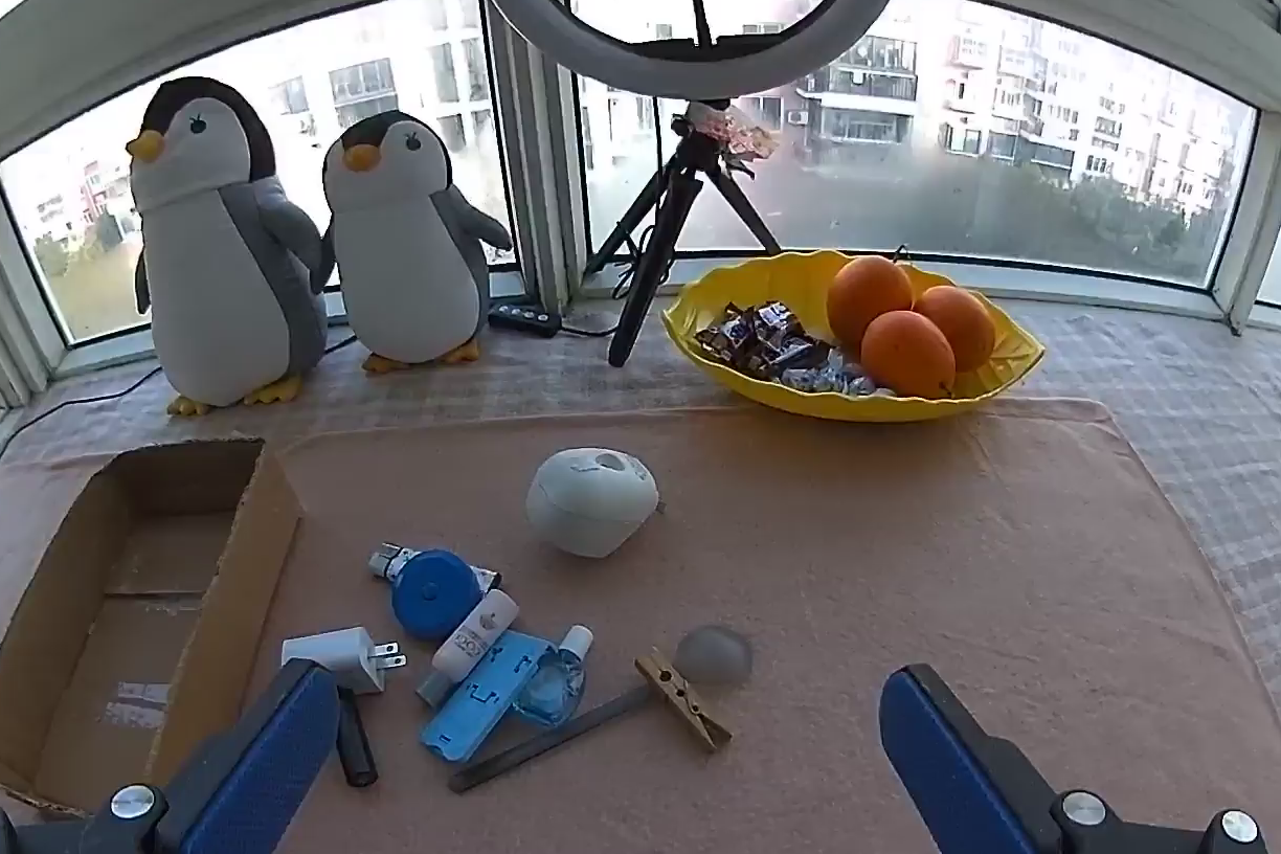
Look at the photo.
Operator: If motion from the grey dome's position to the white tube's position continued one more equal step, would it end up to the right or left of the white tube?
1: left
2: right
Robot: 1
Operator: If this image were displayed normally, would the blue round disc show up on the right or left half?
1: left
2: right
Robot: 1
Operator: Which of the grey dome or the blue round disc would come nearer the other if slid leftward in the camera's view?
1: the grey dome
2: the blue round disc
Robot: 1
